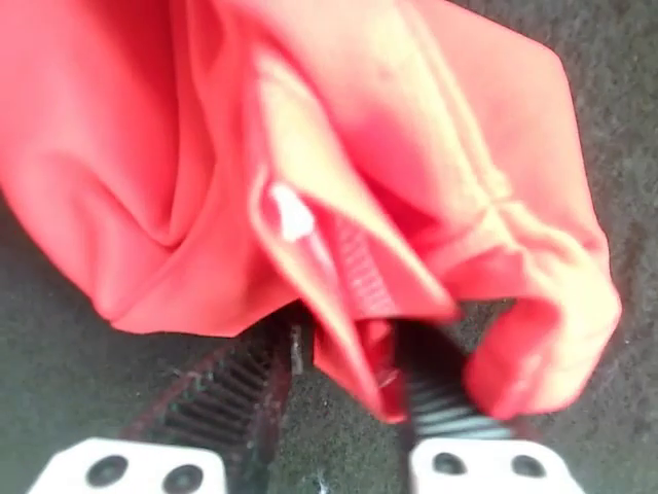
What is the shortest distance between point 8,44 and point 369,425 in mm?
150

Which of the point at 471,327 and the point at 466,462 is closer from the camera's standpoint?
the point at 466,462

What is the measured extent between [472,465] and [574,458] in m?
0.103

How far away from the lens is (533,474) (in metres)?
0.076

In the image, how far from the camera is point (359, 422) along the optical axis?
0.153 meters

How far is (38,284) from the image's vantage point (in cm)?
14.7

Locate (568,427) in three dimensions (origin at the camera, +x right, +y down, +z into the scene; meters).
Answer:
(0.075, 0.059, 0.152)

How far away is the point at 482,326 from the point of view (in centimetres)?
14.5

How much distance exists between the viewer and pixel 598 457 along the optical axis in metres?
0.154

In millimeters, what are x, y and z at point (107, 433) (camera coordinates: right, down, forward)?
(-78, 63, 157)

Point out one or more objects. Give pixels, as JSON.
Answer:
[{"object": "red shirt", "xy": [207, 135]}]

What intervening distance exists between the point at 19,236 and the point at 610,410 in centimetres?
19.5

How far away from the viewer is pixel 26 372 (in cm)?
15.3

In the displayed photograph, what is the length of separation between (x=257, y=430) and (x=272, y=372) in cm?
1.7

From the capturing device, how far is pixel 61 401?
0.155 metres

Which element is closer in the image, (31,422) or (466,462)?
(466,462)

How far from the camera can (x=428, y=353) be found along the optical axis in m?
0.106

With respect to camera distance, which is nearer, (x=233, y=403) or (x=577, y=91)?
(x=233, y=403)
